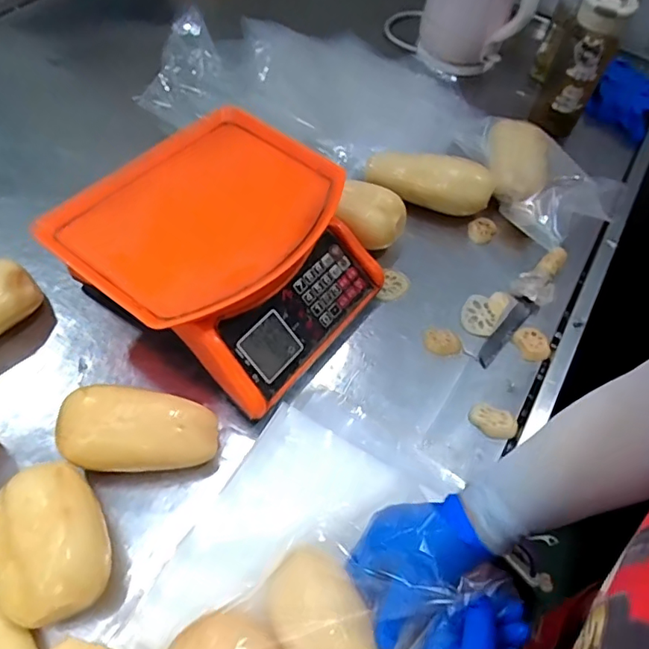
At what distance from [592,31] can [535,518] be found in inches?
27.06

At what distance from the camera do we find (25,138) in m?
0.78

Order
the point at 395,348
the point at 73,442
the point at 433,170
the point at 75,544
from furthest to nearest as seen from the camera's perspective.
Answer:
1. the point at 433,170
2. the point at 395,348
3. the point at 73,442
4. the point at 75,544

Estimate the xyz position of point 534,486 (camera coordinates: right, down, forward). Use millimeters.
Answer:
(162, 124, 410)

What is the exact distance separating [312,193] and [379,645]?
1.430ft

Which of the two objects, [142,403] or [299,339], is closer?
[142,403]

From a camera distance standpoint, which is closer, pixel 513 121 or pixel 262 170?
pixel 262 170

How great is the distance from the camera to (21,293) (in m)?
0.57

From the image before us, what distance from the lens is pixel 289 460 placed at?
52.3cm

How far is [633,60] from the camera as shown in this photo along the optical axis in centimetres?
99.8

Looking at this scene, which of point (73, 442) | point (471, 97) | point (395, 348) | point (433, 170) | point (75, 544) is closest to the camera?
point (75, 544)

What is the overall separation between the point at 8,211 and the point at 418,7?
84.7 centimetres

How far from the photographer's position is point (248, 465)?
1.698 ft

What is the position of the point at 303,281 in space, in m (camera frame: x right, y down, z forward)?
(-0.022, -0.047, 0.579)

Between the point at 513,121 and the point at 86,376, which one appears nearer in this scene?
the point at 86,376

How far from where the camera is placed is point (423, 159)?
0.70 metres

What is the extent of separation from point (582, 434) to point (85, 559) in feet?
1.31

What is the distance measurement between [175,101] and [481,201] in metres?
0.46

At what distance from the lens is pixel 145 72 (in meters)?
0.85

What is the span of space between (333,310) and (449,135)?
0.35 meters

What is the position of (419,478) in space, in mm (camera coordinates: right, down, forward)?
(93, 151, 524)

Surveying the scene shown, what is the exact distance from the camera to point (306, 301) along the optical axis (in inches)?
22.86

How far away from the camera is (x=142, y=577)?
1.557 ft
